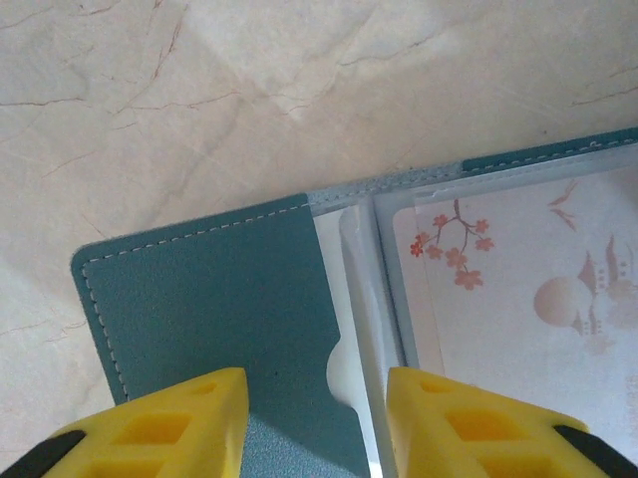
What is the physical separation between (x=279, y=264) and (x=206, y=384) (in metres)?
0.032

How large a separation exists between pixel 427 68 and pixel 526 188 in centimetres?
3.9

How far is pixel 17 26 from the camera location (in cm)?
12.2

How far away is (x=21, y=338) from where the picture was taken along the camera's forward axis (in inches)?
6.05

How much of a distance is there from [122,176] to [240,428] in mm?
87

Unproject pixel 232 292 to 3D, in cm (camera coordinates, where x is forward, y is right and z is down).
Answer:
(9.1, -1.9, 1.2)

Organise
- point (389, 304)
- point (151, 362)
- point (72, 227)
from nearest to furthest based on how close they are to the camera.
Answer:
1. point (151, 362)
2. point (389, 304)
3. point (72, 227)

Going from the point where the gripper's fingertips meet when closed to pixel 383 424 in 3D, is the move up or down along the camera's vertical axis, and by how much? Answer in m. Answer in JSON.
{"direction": "down", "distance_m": 0.019}

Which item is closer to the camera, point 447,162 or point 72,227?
point 447,162

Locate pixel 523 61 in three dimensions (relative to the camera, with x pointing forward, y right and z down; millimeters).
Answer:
(94, 51, -43)

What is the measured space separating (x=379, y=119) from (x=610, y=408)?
9.3cm

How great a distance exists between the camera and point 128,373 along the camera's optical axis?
8.2cm

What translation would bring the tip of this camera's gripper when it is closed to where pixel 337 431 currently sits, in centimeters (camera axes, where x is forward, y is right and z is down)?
(1.6, 0.6, 1.8)

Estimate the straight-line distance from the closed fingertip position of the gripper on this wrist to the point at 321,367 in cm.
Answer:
1.2

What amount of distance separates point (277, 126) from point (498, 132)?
0.193 feet

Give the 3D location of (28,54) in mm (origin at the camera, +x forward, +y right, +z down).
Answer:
(123, -91, -59)

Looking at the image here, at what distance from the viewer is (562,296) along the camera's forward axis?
9.2 centimetres

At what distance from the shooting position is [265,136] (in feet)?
0.369

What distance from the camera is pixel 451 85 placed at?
0.099 m

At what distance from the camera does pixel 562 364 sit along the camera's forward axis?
0.095 m

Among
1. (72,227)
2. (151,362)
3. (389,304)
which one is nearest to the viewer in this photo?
(151,362)

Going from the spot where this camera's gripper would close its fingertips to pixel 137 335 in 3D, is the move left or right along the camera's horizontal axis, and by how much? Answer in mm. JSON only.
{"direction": "left", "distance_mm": 38}

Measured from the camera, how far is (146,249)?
0.269ft

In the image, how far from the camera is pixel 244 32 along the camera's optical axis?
10.7cm

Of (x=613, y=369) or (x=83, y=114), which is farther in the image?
(x=83, y=114)

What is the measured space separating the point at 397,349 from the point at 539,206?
2.01 inches
